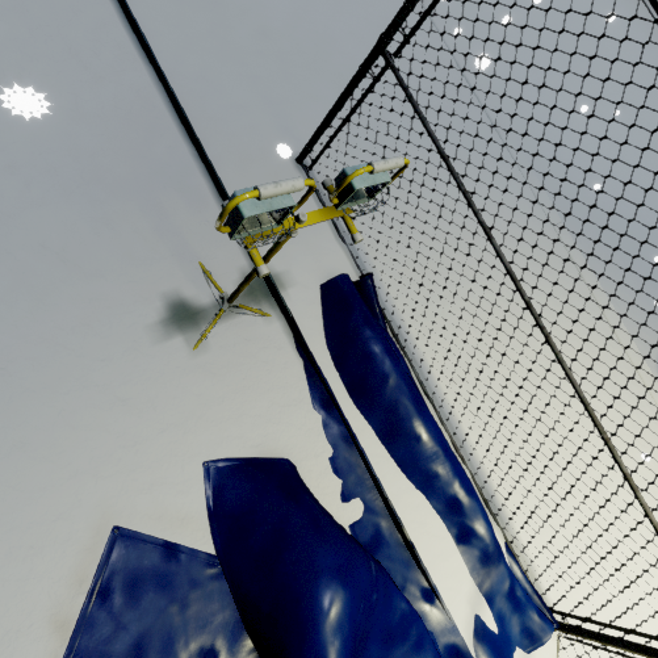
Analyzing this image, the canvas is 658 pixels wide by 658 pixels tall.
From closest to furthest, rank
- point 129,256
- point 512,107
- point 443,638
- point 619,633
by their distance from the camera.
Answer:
point 129,256
point 443,638
point 619,633
point 512,107

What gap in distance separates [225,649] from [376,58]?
175 inches

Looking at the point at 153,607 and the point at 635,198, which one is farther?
the point at 635,198

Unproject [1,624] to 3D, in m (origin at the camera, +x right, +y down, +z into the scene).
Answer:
(-1.86, 1.67, 2.27)

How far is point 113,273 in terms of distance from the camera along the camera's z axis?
126 inches

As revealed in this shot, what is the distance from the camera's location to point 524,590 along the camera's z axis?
412cm

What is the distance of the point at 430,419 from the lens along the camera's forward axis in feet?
12.8

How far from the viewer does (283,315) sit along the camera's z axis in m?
3.87

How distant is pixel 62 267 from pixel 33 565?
1.98 metres

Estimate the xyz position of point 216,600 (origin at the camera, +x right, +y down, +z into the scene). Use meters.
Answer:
(-0.79, 1.87, 2.86)

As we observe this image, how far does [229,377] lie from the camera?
3416 millimetres

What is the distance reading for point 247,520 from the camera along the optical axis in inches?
118

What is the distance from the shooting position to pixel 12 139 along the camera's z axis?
309 centimetres

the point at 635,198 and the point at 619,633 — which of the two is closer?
the point at 619,633

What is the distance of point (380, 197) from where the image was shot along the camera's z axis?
4.86m

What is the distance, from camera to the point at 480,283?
532 centimetres

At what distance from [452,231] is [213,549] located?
4.38 meters

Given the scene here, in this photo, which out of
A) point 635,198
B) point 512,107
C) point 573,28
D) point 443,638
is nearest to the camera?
point 443,638

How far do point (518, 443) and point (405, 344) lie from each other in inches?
68.5

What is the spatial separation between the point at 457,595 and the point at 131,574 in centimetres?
272

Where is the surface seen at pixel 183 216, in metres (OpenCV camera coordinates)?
(-1.30, -1.00, 3.65)

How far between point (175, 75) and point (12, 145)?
5.30 ft

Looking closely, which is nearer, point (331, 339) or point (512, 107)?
point (331, 339)
